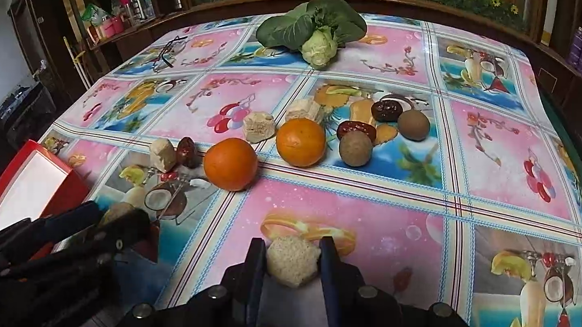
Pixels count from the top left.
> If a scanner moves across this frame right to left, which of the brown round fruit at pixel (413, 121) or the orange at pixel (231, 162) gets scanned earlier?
The brown round fruit.
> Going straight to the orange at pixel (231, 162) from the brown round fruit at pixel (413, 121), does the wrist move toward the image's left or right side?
Left.
